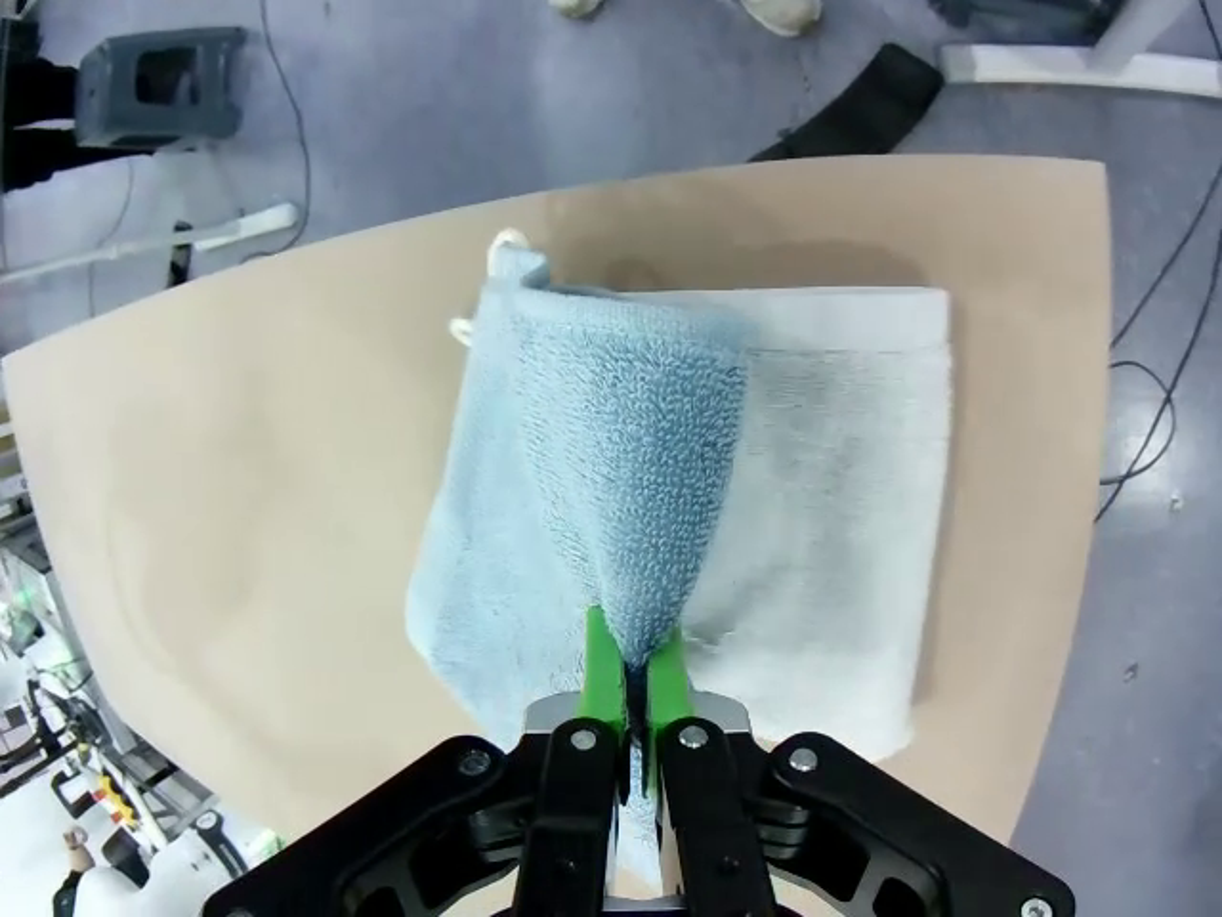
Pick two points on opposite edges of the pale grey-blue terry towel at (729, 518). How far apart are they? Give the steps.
Real size ≈ 17.7 cm
Edge pixels: (442, 488), (934, 541)
Size in the image = √((934 − 442)² + (541 − 488)²) = 495 px
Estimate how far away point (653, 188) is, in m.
0.252
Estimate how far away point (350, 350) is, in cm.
35.0
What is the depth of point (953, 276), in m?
0.213
